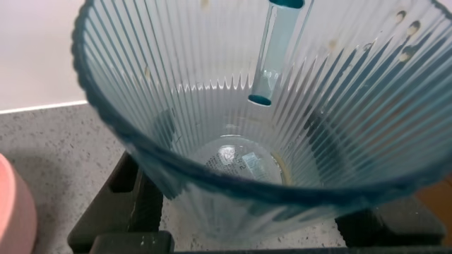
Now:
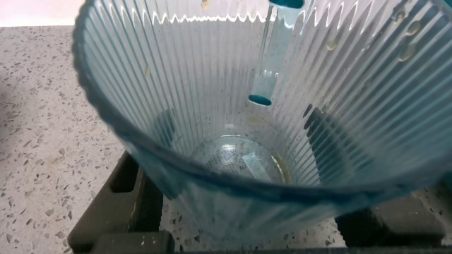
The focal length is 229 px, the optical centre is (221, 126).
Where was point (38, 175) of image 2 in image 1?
hidden
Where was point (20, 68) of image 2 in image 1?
[65, 145]
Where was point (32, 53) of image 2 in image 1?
[71, 131]
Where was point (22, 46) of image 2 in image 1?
[63, 125]
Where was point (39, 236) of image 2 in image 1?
out of view
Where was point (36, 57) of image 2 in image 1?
[75, 134]
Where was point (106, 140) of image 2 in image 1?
hidden
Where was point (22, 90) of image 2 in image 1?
[69, 163]
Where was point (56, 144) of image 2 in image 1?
hidden
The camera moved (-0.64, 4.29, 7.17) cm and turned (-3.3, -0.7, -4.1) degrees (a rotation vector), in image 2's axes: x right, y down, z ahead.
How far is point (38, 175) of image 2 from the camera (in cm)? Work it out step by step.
Match in image 1: hidden, so can't triangulate
Estimated depth ≈ 13.9 cm
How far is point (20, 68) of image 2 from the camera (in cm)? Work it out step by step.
Match in image 1: (65, 145)
Lens distortion: small
Without the rotation = (65, 145) rotated by (3.3, 0.7, 4.1) degrees = (69, 121)
Shift in y = 121 - 68 = 53 px
Pixels from centre = 121 - 126 = -5 px
Depth = (focal length · move down - pixels from centre · move ahead) / shift = (229 · 4.29 - (-5) · 7.17) / 53 = (982.41 - (-35.85)) / 53 = 1018.26 / 53 = 19.2 cm
